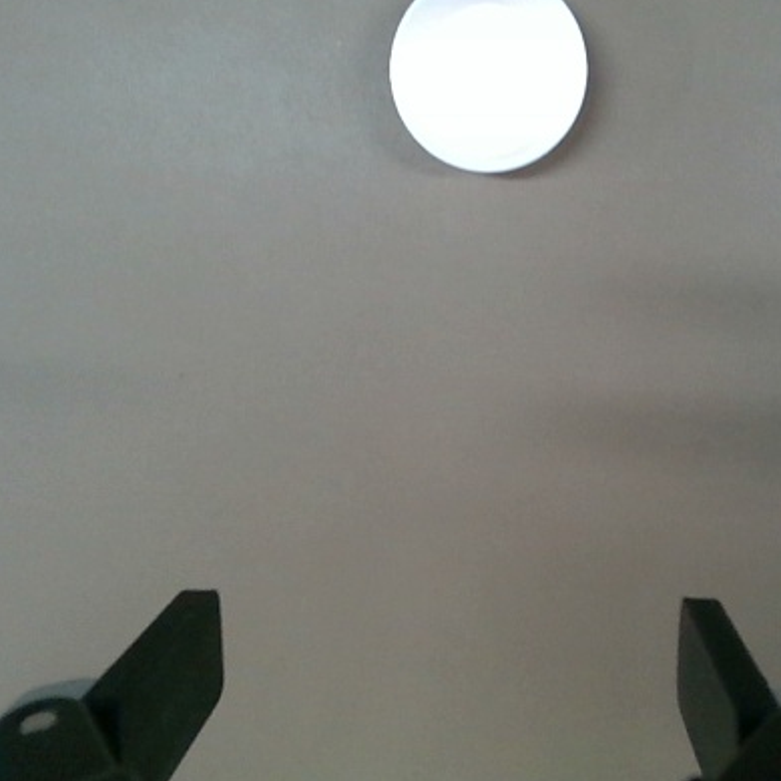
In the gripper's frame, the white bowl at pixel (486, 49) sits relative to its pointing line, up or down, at 8.8 inches up.
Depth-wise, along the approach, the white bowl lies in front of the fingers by 13.9 inches.
